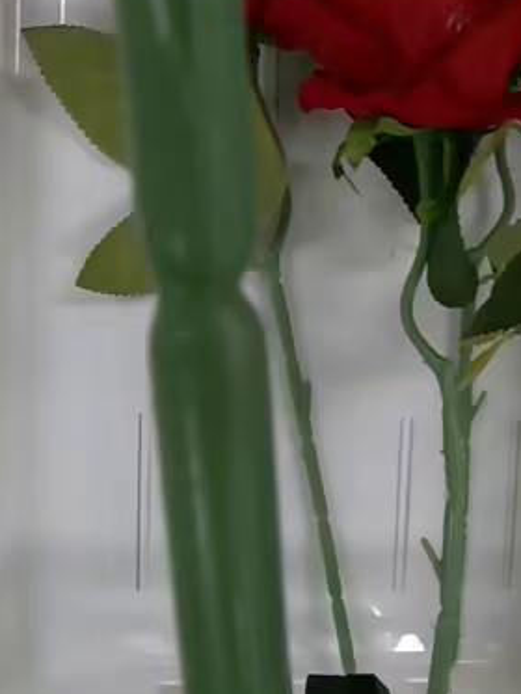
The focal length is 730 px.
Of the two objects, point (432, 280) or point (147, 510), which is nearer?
point (432, 280)

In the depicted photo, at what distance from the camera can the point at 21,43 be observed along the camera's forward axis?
0.284m

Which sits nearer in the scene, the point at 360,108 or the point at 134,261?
the point at 360,108

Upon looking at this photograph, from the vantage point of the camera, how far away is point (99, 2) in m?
0.284

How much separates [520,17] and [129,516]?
0.230 metres

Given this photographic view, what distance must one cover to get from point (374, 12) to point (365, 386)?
0.481ft

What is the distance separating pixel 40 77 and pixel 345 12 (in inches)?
5.22

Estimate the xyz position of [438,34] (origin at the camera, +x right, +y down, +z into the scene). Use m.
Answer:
(0.050, -0.089, 0.204)

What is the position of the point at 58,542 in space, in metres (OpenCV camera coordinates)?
(-0.082, 0.080, 0.302)

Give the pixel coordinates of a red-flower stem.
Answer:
(201, 348)

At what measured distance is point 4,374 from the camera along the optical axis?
0.287 meters

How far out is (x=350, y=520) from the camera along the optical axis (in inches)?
12.03

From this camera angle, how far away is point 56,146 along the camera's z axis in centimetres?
28.8

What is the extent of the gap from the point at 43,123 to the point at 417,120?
15.3 cm

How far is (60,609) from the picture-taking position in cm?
30.4

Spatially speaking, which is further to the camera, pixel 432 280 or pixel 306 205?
pixel 306 205

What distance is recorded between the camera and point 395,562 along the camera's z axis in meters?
0.307

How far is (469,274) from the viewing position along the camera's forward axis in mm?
227
